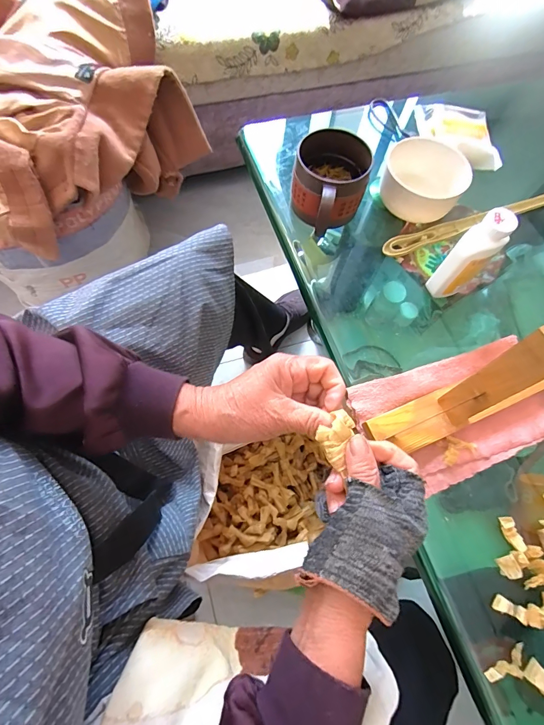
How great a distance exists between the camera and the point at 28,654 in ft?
0.568

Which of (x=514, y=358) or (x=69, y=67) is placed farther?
(x=69, y=67)

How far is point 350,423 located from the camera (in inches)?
10.86

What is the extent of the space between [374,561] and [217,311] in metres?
0.358

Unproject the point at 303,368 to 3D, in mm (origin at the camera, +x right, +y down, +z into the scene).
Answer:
(25, 5, 291)

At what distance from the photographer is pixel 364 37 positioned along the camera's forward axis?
0.824 m

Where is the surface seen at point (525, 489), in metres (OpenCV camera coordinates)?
(0.424, 0.212, 0.610)

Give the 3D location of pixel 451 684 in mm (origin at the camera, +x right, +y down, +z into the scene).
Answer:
(220, 395, 448)

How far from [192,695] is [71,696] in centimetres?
13.8

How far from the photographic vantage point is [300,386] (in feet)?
0.984

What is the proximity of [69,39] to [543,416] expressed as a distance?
0.925 m

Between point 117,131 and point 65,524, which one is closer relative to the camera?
point 65,524

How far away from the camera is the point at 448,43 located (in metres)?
0.880

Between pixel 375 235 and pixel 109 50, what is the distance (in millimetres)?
602

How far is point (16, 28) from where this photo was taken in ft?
2.032

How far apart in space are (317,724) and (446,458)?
0.250 metres

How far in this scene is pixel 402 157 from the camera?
510 millimetres

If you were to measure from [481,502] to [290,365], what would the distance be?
0.560 m

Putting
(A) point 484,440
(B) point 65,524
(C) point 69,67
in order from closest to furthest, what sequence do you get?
(B) point 65,524
(A) point 484,440
(C) point 69,67

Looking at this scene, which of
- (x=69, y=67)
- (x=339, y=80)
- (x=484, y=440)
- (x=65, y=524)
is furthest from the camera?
(x=339, y=80)

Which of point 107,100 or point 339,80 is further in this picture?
point 339,80

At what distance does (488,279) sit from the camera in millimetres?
728

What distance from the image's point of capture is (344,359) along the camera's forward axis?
76.3cm
